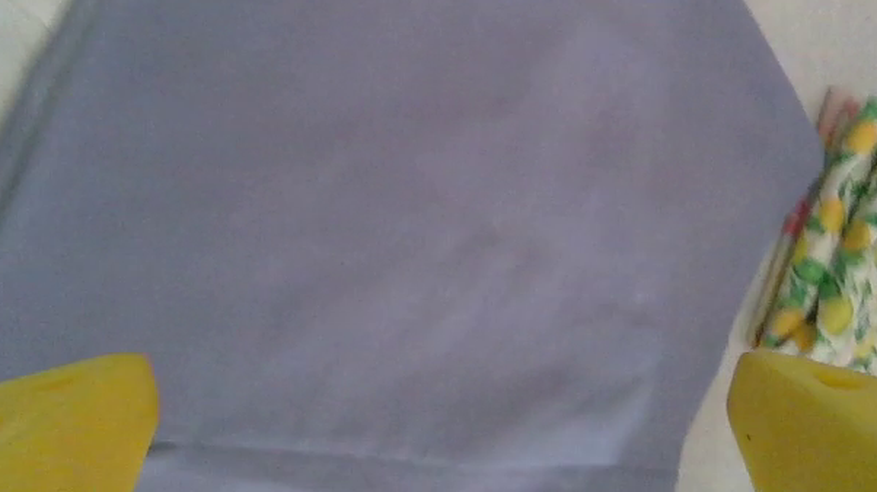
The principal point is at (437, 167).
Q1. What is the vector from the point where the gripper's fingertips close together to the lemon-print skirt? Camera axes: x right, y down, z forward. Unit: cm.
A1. (25.9, 5.5, 27.0)

